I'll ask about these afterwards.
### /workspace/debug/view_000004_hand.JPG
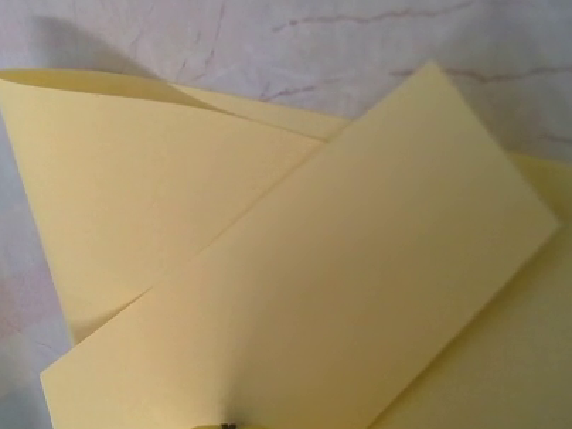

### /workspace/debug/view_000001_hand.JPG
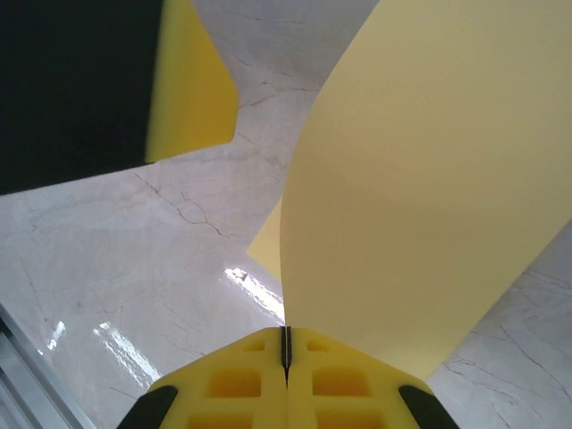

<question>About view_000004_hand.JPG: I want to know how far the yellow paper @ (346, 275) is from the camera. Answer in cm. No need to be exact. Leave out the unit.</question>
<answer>6</answer>
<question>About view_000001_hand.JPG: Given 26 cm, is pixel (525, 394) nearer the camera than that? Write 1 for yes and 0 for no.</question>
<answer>1</answer>
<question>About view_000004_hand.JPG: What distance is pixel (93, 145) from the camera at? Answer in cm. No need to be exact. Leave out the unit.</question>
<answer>8</answer>
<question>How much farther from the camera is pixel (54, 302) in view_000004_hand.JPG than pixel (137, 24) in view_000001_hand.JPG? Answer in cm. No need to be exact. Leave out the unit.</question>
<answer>7</answer>
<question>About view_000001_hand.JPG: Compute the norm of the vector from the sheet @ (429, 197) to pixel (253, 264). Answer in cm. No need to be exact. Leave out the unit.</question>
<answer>9</answer>
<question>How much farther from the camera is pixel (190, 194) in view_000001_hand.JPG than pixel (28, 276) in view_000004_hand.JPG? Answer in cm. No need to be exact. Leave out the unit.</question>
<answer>6</answer>
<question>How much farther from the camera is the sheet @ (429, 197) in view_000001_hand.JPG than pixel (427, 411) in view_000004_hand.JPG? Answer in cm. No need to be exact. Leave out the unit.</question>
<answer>8</answer>
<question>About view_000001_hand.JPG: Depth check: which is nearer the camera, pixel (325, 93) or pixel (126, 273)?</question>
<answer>pixel (325, 93)</answer>
